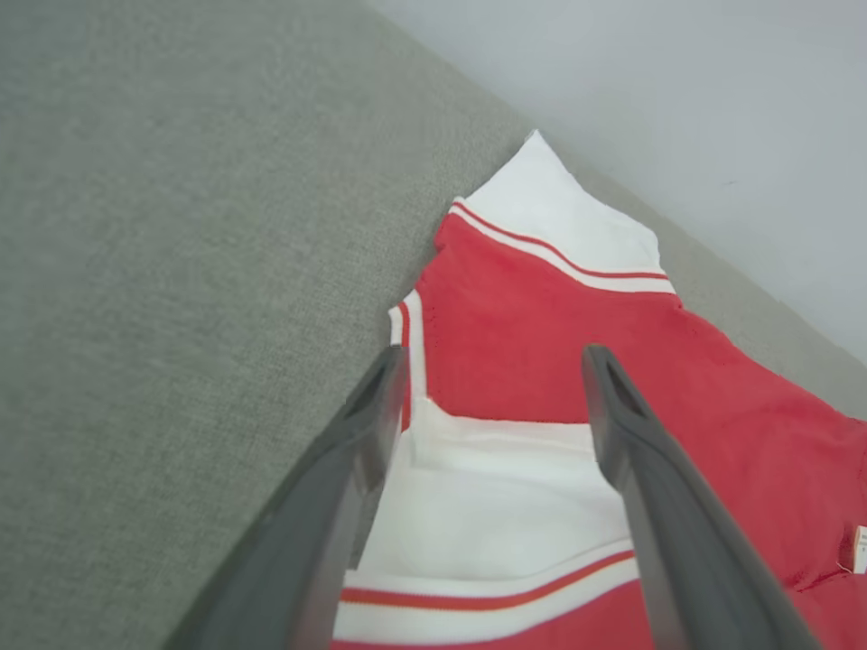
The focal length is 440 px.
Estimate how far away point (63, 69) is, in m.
0.157
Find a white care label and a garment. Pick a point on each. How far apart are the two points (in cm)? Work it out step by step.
White care label: pixel (862, 543), depth ≈ 28.0 cm
Garment: pixel (500, 524), depth ≈ 16.4 cm
Difference in the image plane ≈ 25.4 cm
Depth difference = 28.0 − 16.4 = 11.6 cm
Total distance = √(difference in the image plane² + depth difference²) = √(25.4² + 11.6²) = 27.9 cm
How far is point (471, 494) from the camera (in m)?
0.163
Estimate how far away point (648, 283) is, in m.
0.259
